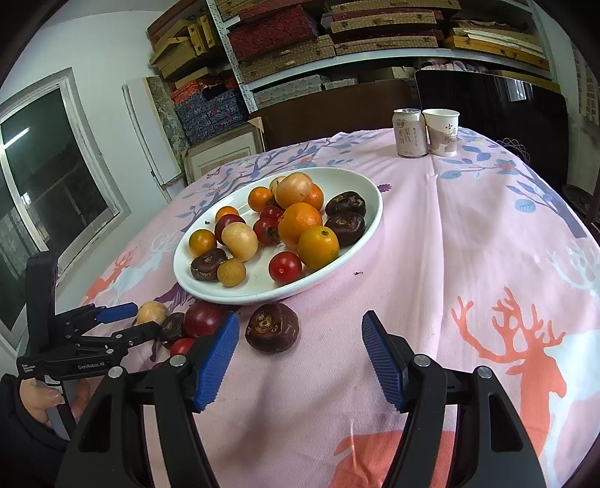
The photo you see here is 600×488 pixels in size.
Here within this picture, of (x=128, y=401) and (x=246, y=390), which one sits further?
(x=246, y=390)

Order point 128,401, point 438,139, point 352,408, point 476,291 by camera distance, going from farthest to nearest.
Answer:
point 438,139 > point 476,291 > point 352,408 > point 128,401

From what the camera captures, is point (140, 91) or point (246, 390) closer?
point (246, 390)

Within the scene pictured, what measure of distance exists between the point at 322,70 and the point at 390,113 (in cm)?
46.8

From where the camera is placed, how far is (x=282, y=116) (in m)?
1.110

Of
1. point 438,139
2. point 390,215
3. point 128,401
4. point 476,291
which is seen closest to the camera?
point 128,401

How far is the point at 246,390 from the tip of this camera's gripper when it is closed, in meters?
0.077

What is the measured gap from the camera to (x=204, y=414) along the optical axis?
0.441 feet

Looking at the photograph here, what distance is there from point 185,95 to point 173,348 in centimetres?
175.7

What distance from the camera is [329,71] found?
983mm

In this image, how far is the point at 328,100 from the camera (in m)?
0.990

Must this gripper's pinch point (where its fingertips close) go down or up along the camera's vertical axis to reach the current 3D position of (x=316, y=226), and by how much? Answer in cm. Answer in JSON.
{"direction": "up", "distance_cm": 6.1}

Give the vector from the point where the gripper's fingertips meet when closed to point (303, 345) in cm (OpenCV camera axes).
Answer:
(0.0, 3.1, 3.6)

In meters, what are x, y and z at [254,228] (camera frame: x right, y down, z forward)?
(-0.055, -0.032, 0.259)

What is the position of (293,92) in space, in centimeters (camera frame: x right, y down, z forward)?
(-4.7, -90.8, 105.1)

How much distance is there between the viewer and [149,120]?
110.5cm

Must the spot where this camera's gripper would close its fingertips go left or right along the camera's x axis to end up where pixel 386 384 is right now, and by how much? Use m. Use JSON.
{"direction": "right", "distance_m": 0.032}

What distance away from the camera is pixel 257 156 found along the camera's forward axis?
65.7cm

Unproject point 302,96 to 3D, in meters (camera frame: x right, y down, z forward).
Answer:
(0.001, -0.849, 1.017)

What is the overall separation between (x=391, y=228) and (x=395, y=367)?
0.190 metres

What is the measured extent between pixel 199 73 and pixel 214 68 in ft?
0.683

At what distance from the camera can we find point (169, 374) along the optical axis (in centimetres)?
6.4

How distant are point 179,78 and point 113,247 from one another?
1290 mm

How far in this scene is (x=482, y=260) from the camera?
157 mm

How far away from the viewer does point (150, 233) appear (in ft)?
1.480

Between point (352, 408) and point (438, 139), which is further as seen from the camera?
point (438, 139)

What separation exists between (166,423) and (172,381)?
0.019 meters
